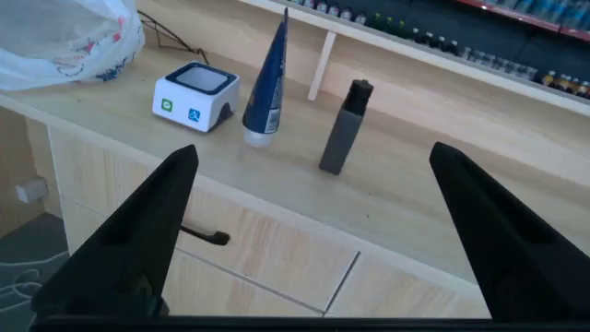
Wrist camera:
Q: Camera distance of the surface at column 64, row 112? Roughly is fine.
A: Around 402 mm.
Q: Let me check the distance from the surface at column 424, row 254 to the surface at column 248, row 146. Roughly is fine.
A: Around 277 mm, point to point.
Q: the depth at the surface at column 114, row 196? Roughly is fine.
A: It's 427 mm away.
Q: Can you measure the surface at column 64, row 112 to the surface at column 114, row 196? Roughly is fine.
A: 129 mm or so.
